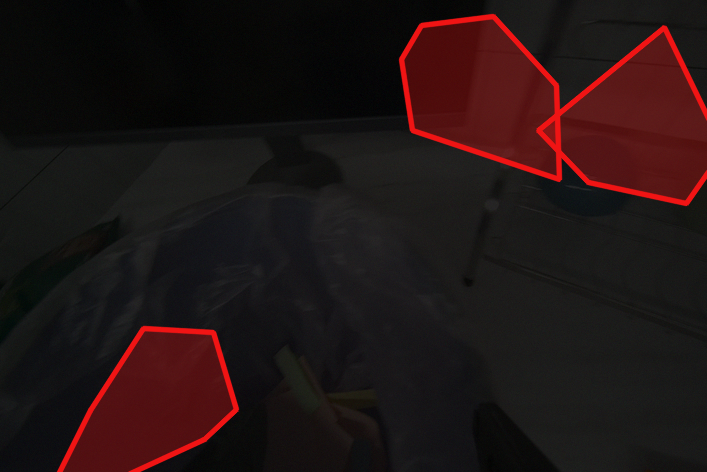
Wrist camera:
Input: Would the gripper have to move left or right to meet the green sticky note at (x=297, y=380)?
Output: Left
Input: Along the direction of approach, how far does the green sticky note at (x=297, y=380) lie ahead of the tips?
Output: 155 millimeters
